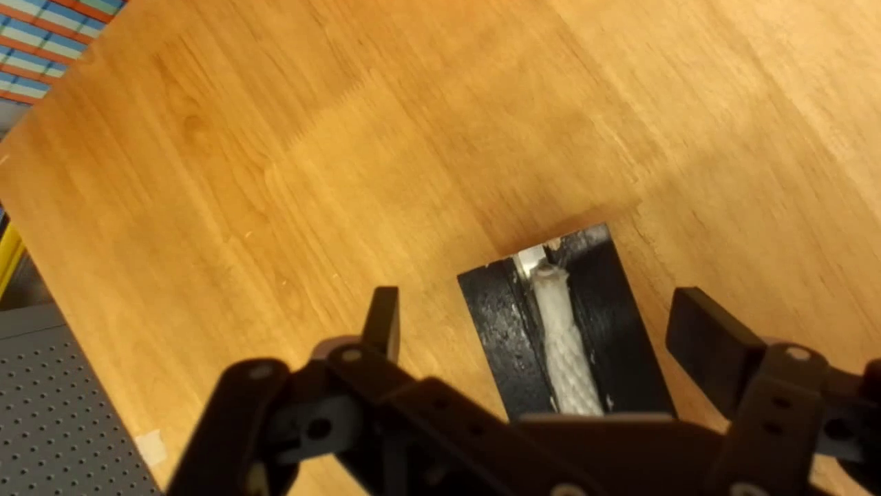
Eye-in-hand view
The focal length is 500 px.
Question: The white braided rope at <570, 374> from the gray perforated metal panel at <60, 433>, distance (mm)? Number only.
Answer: 955

